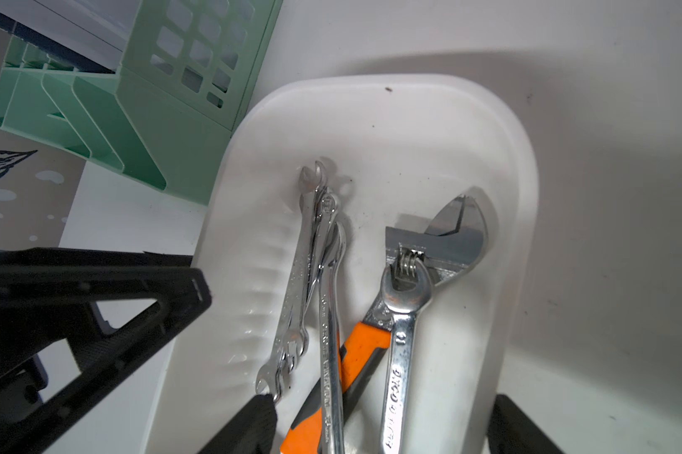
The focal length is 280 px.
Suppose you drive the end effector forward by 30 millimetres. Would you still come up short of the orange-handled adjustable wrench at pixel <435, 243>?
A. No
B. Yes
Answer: B
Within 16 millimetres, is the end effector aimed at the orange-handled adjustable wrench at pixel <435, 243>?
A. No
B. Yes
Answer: A
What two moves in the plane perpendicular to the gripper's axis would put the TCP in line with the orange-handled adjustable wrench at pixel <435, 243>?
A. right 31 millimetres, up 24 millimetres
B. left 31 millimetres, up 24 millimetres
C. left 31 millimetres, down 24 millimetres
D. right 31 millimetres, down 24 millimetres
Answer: A
